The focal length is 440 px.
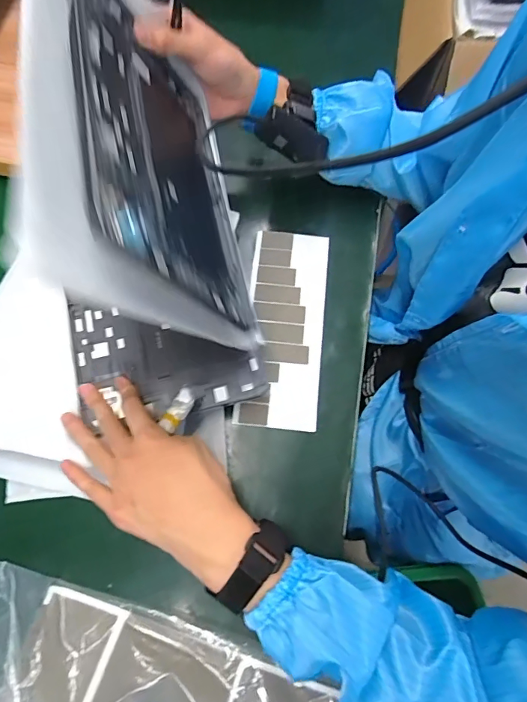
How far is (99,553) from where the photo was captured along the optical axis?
39.7cm

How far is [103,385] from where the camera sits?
40.3 centimetres

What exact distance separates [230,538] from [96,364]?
0.677ft

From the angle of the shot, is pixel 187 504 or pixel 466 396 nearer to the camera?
pixel 187 504

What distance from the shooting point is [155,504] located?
0.313m

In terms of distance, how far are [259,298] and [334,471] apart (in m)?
0.192

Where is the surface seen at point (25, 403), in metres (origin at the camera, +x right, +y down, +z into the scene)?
(-0.212, 0.047, 0.392)

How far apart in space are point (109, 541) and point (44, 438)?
4.49 inches

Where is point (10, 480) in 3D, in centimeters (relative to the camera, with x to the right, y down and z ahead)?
(-22.8, 11.7, 39.8)

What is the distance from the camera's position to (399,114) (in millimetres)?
455

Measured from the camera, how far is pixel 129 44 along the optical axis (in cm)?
33.7

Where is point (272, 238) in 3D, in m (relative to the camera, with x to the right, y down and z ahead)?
(0.010, -0.126, 0.491)

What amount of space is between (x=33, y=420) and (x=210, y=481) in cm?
17.8

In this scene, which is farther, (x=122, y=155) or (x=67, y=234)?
(x=122, y=155)

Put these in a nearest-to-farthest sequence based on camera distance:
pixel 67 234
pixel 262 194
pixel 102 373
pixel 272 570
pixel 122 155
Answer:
pixel 67 234 → pixel 122 155 → pixel 272 570 → pixel 102 373 → pixel 262 194

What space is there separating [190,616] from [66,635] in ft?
0.325

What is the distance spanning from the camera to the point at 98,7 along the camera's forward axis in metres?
0.308

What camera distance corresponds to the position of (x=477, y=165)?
294mm

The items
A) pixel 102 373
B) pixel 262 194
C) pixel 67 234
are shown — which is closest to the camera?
pixel 67 234

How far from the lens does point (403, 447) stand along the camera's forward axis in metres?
0.529

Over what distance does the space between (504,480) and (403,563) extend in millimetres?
287

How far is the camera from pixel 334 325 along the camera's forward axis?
0.460m
